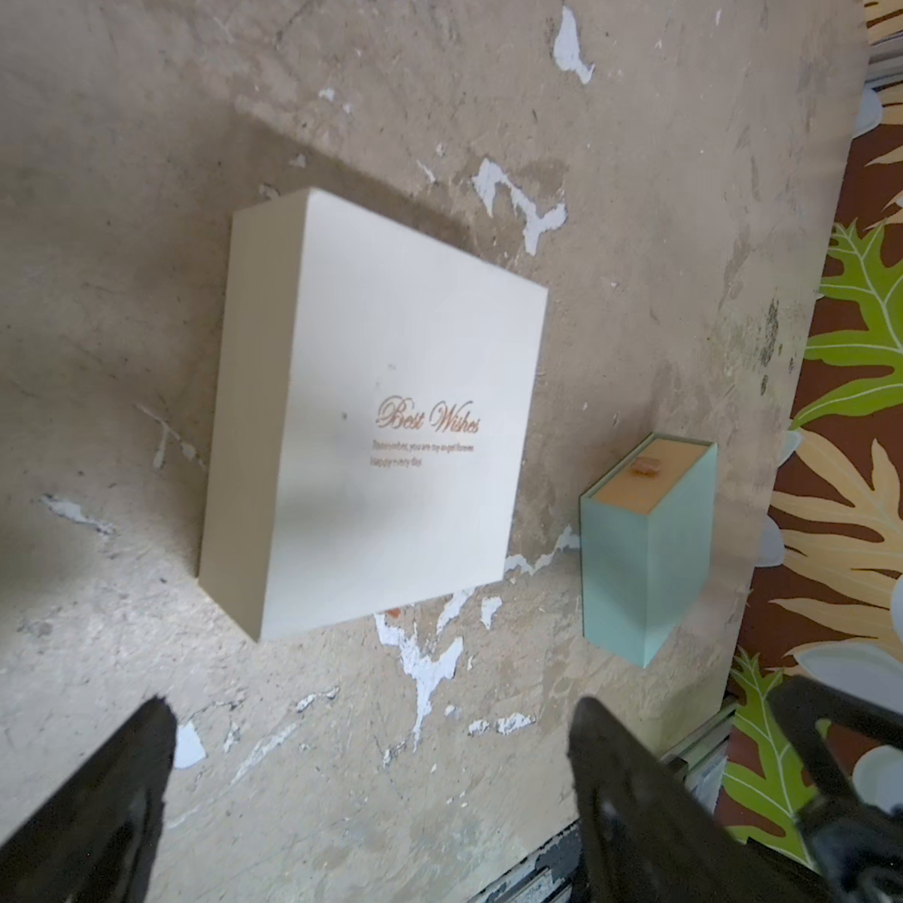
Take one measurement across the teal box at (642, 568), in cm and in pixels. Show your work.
Physical size ≈ 12.8 cm
Edge pixels: (636, 664), (652, 433)
Apparent size = √((652 - 636)² + (664 - 433)²) = 232 px
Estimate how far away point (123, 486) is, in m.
0.121
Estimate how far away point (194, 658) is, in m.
0.141
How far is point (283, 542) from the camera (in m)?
0.111
